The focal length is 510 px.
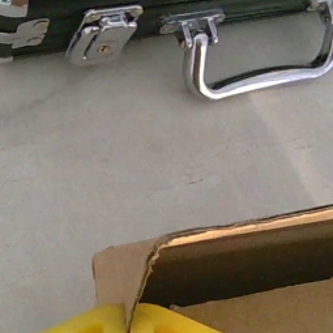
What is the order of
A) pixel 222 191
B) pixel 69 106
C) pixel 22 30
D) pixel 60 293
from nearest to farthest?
pixel 22 30
pixel 60 293
pixel 69 106
pixel 222 191

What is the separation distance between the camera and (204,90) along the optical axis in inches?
10.24

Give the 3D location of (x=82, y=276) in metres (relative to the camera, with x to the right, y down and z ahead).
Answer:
(-0.037, 0.047, 0.223)

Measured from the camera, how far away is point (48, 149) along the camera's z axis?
9.14 inches

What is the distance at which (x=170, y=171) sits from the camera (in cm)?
25.4

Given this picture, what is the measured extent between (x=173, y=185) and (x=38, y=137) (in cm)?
6.9

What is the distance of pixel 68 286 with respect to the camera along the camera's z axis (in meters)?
0.220

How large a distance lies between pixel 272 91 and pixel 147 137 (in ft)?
0.274

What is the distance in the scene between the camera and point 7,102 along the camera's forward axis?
22.9 cm

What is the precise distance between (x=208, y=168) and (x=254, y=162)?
1.10 inches

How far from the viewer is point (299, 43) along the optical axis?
1.015 ft

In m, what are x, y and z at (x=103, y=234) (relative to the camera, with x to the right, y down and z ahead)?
(-0.029, 0.030, 0.232)

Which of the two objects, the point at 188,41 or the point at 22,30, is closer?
the point at 22,30

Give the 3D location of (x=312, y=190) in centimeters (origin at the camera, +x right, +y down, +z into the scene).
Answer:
(7.9, 1.2, 28.7)

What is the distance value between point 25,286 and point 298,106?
0.589ft

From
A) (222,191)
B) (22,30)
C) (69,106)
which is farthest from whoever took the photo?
(222,191)

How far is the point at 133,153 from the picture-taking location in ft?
0.817

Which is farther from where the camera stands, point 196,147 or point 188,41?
point 196,147

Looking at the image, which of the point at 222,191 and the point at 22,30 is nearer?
the point at 22,30

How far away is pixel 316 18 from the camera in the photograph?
1.052 ft

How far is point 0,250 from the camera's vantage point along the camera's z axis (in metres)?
0.213

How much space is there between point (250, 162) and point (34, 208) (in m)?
0.116

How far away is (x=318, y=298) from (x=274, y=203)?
12.7 centimetres
